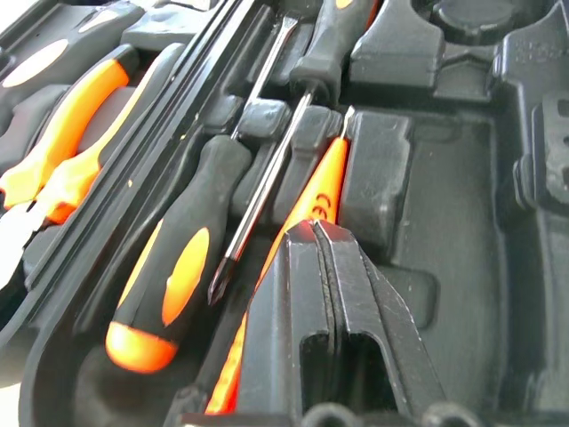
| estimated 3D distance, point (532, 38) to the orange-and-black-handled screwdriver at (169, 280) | 15.6 cm |
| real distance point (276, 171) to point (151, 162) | 4.6 cm |
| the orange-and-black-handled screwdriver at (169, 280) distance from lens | 10.7 cm |
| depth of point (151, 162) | 13.0 cm |
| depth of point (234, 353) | 9.1 cm |
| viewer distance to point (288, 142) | 13.4 cm |
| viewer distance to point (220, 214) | 12.3 cm |
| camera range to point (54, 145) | 15.2 cm |
